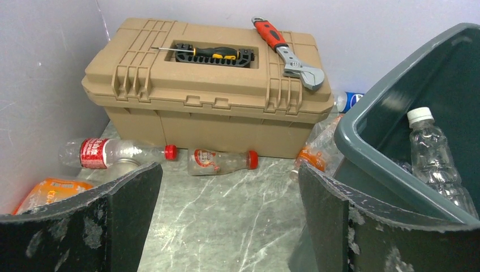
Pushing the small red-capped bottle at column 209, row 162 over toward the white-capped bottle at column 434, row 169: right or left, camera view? right
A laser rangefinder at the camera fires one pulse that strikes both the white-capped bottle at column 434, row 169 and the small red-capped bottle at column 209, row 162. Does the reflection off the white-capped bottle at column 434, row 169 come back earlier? yes
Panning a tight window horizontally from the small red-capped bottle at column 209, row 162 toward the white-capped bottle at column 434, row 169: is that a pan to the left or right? right
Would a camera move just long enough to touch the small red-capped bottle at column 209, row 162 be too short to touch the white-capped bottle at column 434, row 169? no
